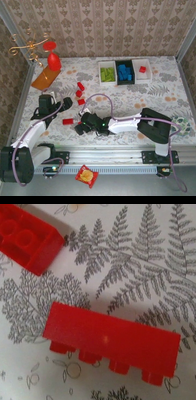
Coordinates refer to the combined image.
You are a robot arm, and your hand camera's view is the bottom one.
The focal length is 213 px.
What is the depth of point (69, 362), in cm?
12.9
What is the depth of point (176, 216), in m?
0.14
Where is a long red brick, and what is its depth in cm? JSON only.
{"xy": [113, 342], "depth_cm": 9.8}
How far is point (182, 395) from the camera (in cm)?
11.3
